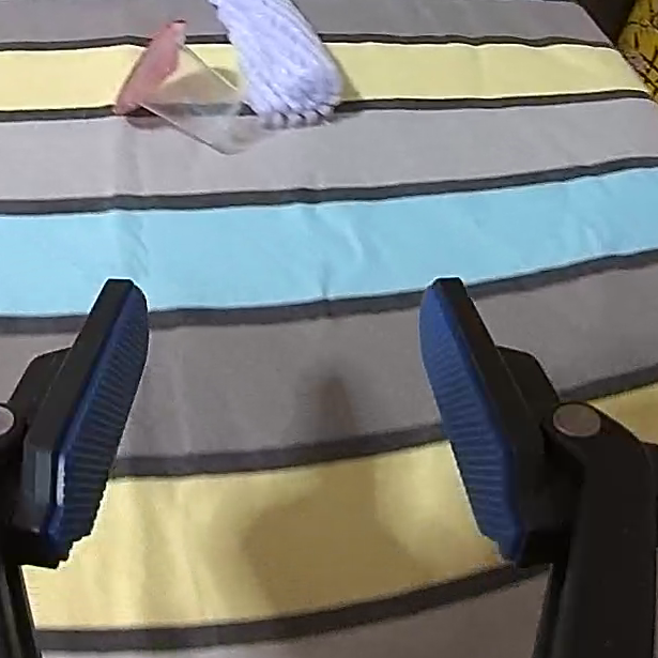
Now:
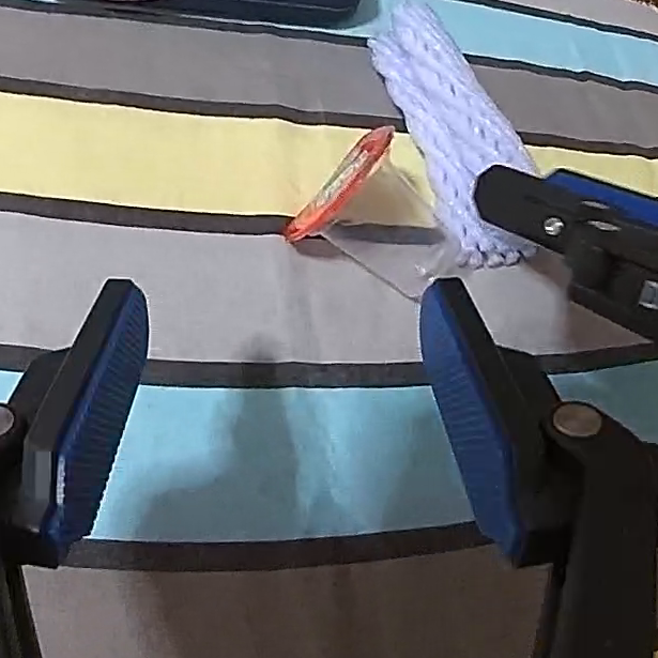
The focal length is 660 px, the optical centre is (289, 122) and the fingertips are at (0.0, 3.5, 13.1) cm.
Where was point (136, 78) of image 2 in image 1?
[26, 32]
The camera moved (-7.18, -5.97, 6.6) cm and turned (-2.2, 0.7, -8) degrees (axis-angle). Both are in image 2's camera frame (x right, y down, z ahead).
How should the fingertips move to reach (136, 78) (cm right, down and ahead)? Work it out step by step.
Same point in image 1: (26, 32)
Lens distortion: too large to triangulate
Estimated depth ≈ 24.3 cm
Right of the camera ≈ -5.8 cm
Down from the camera ≈ -1.7 cm
From the fingertips = (right, down, depth) - fingertips = (-5.8, -1.7, 24.3) - (0.0, 3.5, 13.1) = (-5.8, -5.2, 11.2) cm
Would closing now pinch that exact spot? no
